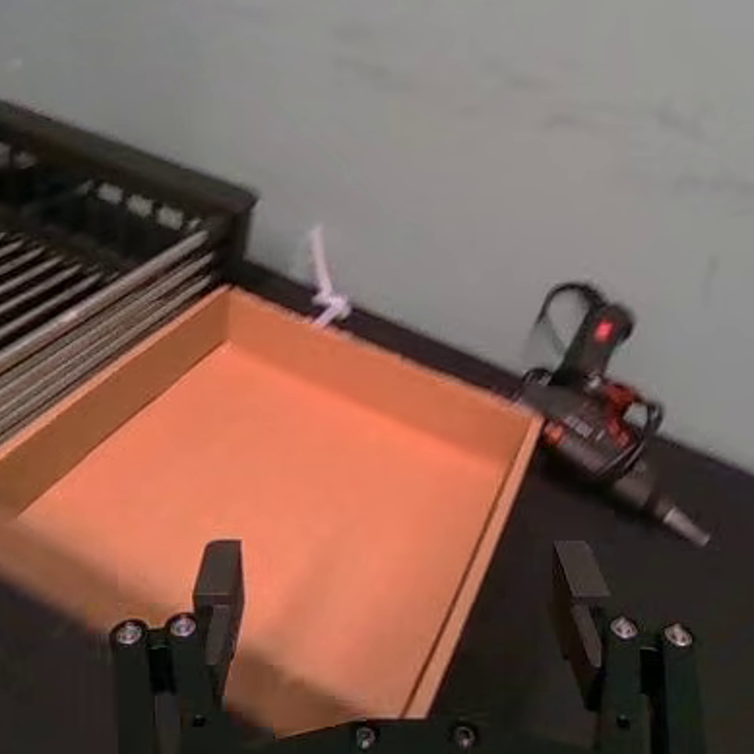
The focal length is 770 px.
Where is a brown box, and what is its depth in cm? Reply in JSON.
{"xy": [359, 470], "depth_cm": 40.2}
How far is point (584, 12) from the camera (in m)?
0.407
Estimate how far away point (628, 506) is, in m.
0.405
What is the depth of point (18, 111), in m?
0.499
